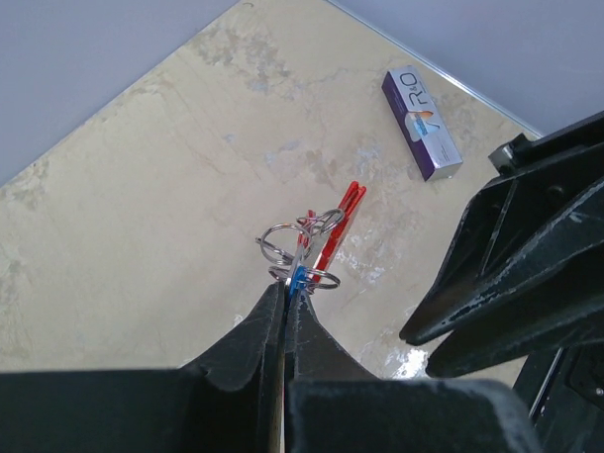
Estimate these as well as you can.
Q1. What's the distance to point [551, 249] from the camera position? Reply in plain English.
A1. I'd estimate 4.8 inches.

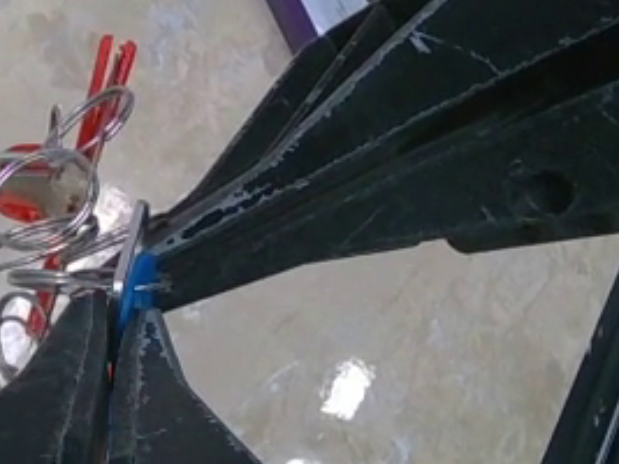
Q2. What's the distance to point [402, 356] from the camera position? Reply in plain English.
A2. I'd estimate 22.5 inches.

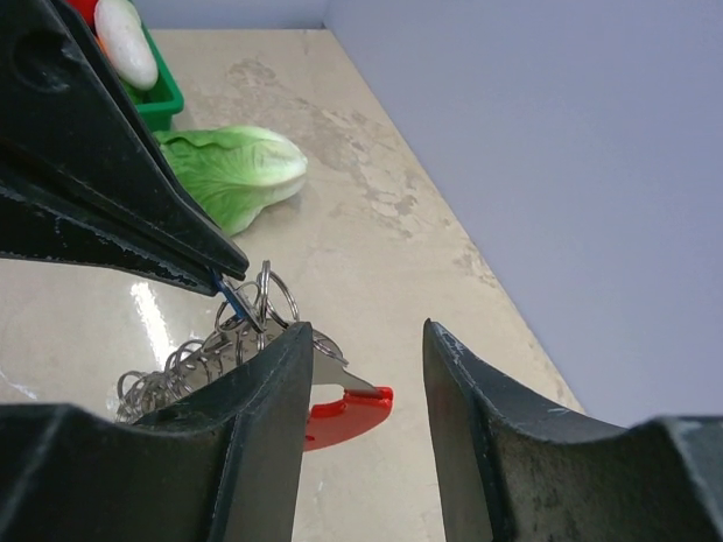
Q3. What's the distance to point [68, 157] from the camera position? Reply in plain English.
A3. I'd estimate 2.9 inches.

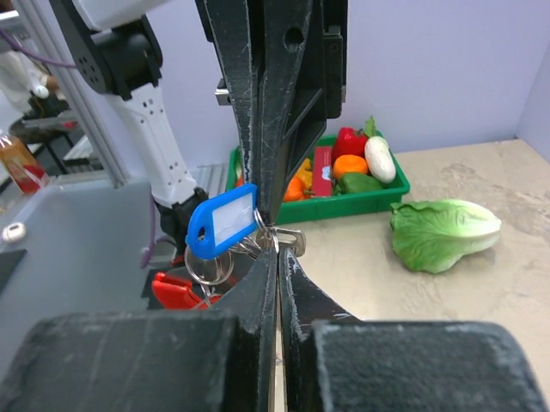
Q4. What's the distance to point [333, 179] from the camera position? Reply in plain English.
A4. I'd estimate 29.0 inches.

